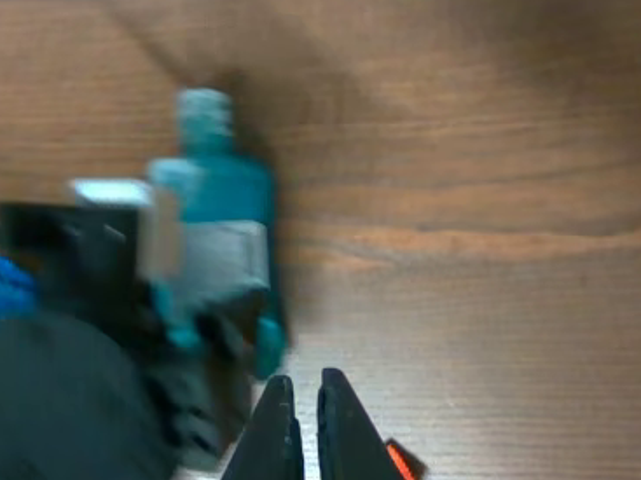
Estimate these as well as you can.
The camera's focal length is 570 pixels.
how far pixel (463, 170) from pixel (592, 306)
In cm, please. ~10.6 cm.
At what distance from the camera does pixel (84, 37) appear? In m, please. ~0.381 m.
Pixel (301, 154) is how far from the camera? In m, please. ~0.357 m.
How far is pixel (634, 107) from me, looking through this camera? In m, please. ~0.331 m.
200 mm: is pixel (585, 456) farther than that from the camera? Yes.
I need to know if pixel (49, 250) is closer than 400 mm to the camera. Yes.
